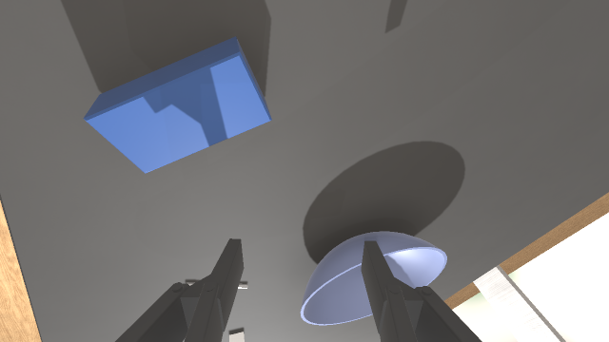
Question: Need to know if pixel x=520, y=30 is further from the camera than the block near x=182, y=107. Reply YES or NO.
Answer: YES

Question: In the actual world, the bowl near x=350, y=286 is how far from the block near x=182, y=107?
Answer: ~302 millimetres

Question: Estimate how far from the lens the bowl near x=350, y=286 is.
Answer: ~329 millimetres

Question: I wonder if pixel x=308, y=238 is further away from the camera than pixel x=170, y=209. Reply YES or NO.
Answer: YES

